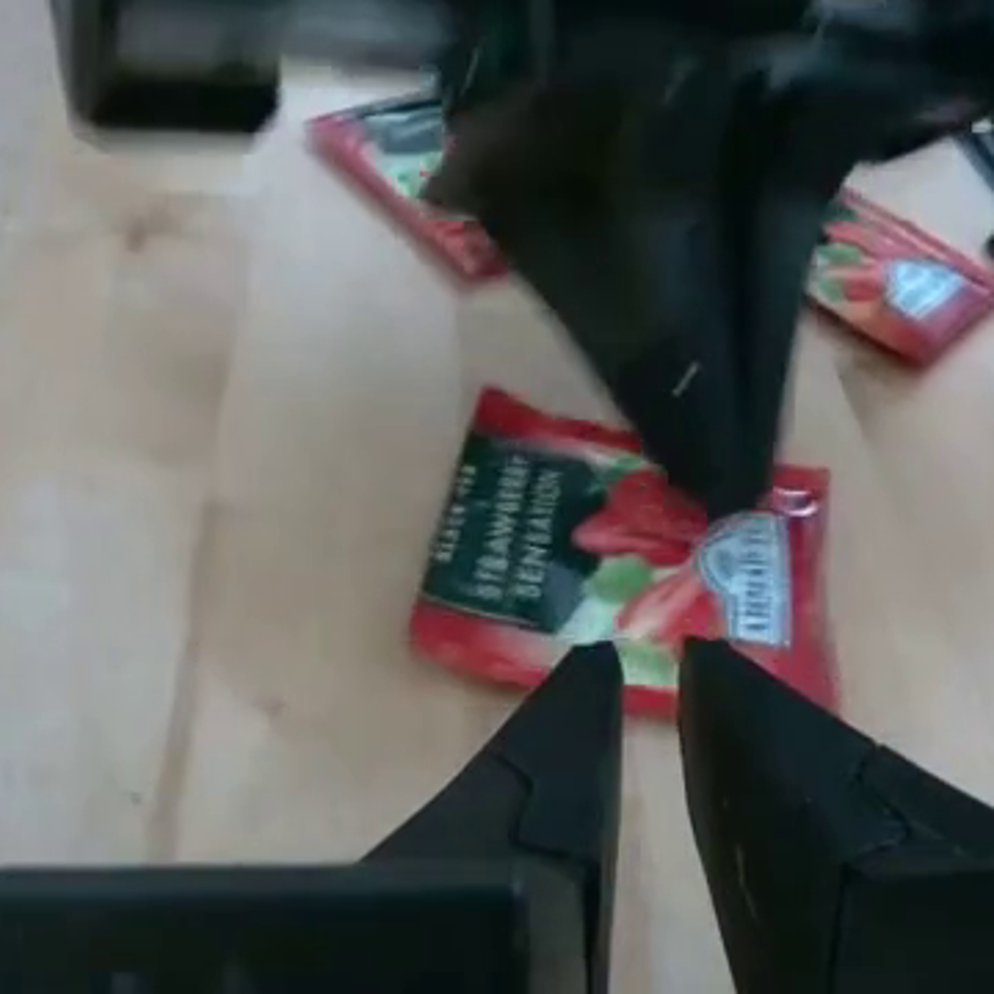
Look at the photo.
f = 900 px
Tell me the width of the dark green label in the real world. (Unit: centimetres) Number only. Answer: 2.9
Where along the depth axis is the dark green label, counting from the camera, in centimetres? Number only. Answer: 16.2
